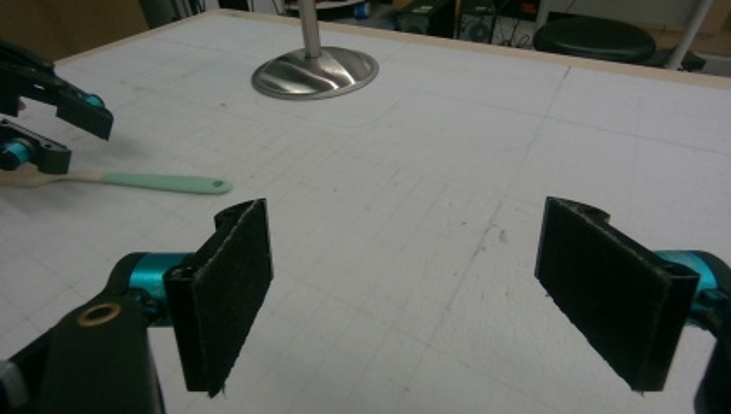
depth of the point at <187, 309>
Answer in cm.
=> Around 6.4 centimetres.
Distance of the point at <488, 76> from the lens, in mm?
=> Somewhere near 408 millimetres.
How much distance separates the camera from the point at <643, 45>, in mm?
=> Roughly 996 millimetres.
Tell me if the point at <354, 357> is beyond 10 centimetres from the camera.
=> yes
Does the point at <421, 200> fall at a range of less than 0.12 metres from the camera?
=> no
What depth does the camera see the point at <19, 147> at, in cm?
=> I'd estimate 23.9 centimetres.
